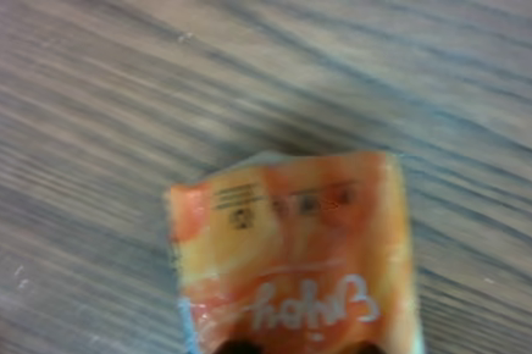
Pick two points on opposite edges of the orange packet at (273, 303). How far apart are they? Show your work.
Real size ≈ 5.4 cm
Edges: (185, 314), (414, 286)
Size in pixels = √((414 − 185)² + (314 − 286)²) = 231 px
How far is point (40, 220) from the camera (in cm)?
11.4
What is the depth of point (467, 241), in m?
0.11
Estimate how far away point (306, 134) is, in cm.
10.8
